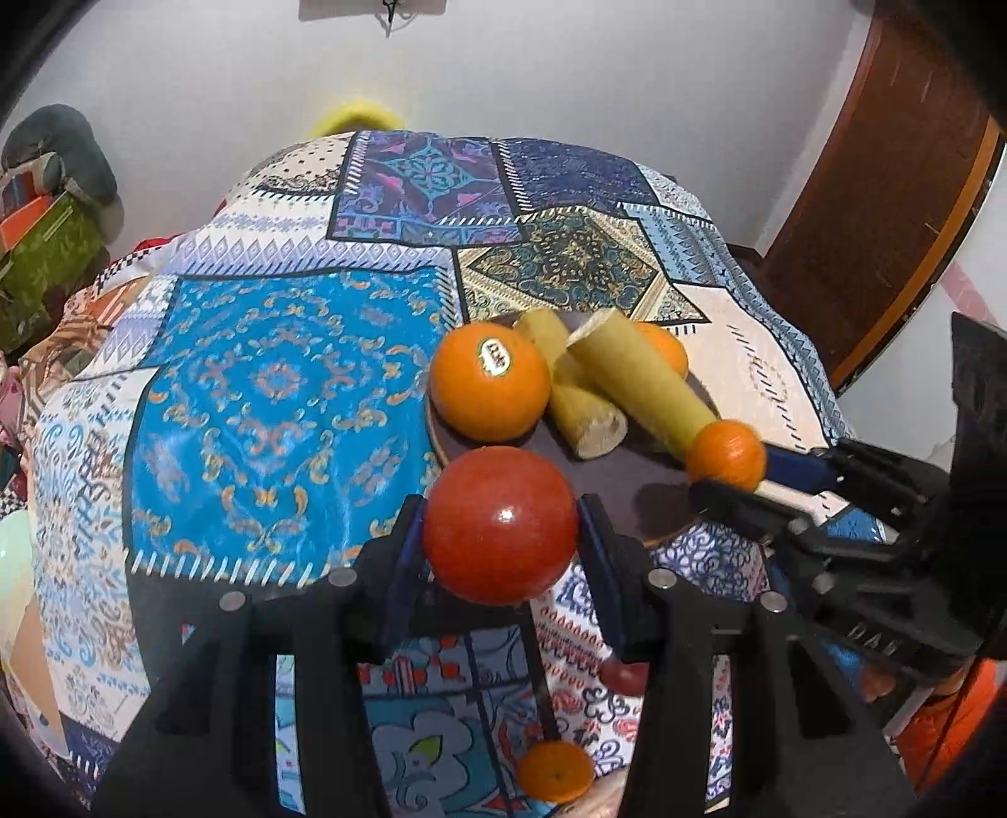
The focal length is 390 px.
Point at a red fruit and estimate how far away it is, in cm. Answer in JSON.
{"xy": [501, 509], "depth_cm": 9.7}
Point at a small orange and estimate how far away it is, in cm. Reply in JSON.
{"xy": [488, 373], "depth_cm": 18.1}
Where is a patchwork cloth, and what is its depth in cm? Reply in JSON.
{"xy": [243, 433], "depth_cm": 18.2}
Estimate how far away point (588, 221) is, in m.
0.387
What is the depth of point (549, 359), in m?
0.228
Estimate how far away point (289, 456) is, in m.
0.187
